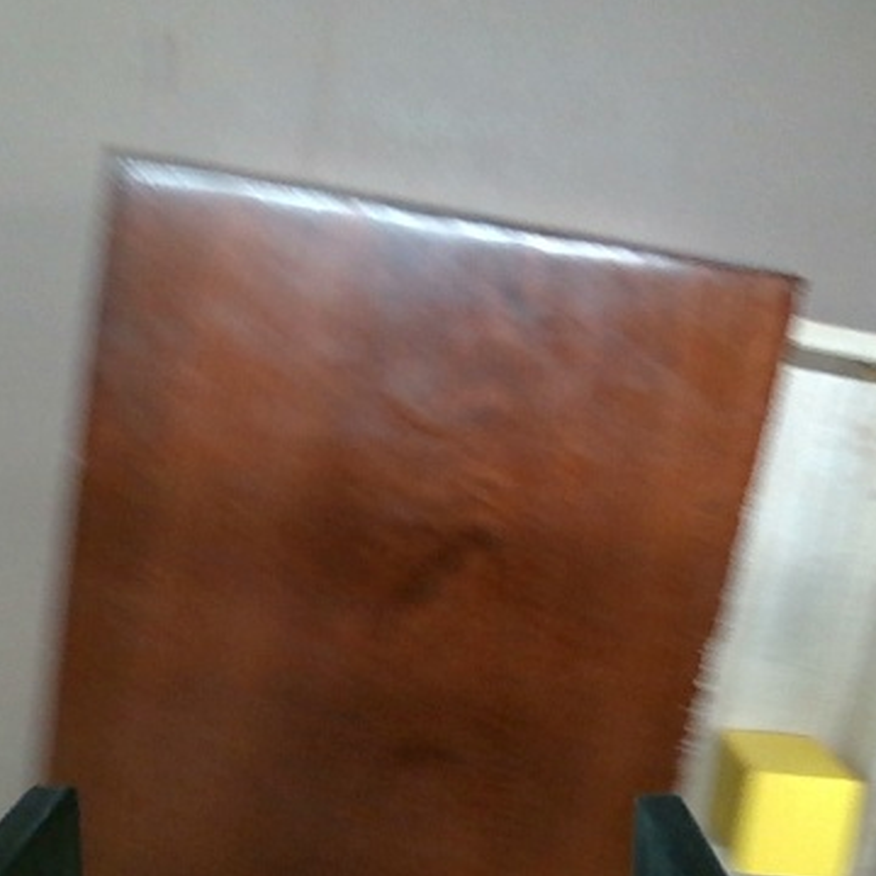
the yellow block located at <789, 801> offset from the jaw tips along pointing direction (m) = 0.238
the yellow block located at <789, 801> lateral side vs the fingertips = right
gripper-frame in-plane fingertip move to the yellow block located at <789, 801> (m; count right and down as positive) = (0.173, 0.109)
